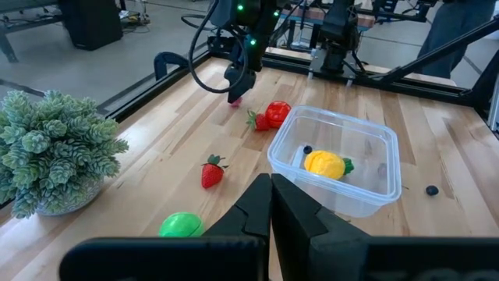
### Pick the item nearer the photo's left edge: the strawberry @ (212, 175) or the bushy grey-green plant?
The bushy grey-green plant

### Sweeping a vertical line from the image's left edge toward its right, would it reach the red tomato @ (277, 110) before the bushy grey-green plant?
No

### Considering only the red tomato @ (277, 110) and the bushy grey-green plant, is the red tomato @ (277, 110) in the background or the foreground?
The background

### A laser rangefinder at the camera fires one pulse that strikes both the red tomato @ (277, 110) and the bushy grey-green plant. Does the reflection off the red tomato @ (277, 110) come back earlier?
No

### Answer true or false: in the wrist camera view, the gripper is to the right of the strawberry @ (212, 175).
True

